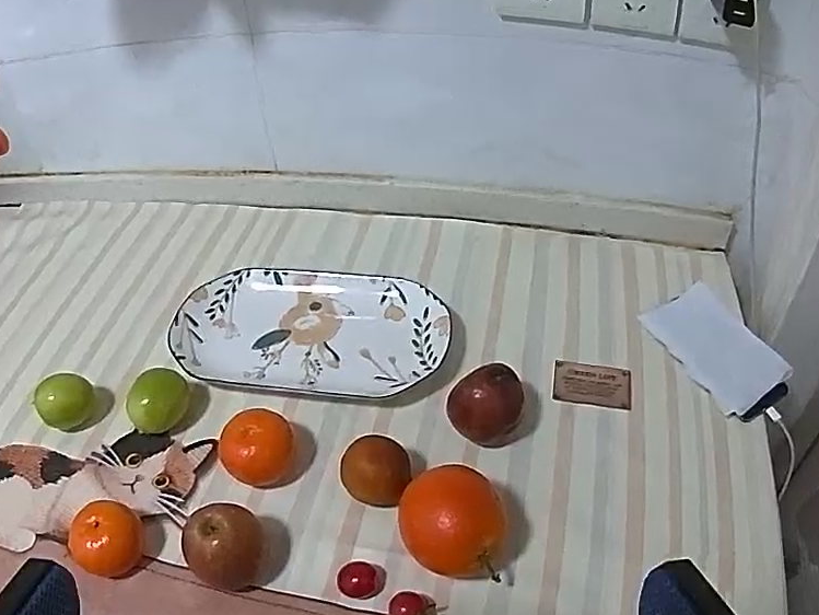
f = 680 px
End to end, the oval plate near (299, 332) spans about 28.1 centimetres.
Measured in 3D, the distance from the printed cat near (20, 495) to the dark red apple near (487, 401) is 43.6 centimetres.
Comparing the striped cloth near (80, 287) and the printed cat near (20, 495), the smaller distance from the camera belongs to the printed cat.
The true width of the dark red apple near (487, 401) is 6.7 centimetres.
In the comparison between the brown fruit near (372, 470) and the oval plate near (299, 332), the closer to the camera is the brown fruit.
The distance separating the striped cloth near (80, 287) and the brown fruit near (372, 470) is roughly 47.0 centimetres.
